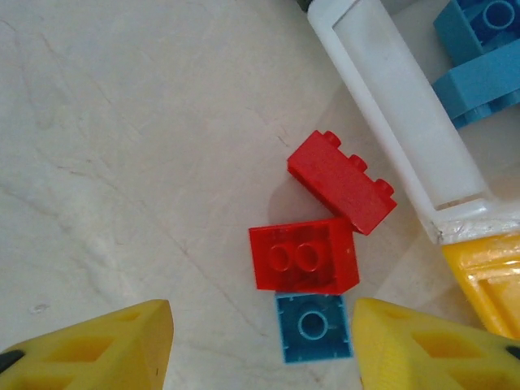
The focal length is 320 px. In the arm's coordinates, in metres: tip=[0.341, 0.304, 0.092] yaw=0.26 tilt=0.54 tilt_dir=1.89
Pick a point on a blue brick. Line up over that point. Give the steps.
Blue brick: pixel (311, 318)
Spot straight below the gripper: (265, 277)
Offset right in the picture ≈ 0.021 m
Offset up in the picture ≈ -0.017 m
Picture right, in the arm's axes = (cos(yaw), sin(yaw)) = (cos(0.26), sin(0.26)) = (0.966, 0.257)
Picture up, in the arm's axes = (-sin(yaw), cos(yaw)) = (-0.257, 0.966)
Move = offset right · picture right + offset up · picture up = 0.021 · (0.966, 0.257) + (-0.017) · (-0.257, 0.966) = (0.025, -0.011) m
Goal = tip + move = (0.341, 0.304) + (0.025, -0.011) = (0.366, 0.293) m
Distance to move = √(0.025² + (-0.011)²) = 0.027 m
Lined up to begin with (within 0.02 m)? 0.027 ≥ 0.02, so no
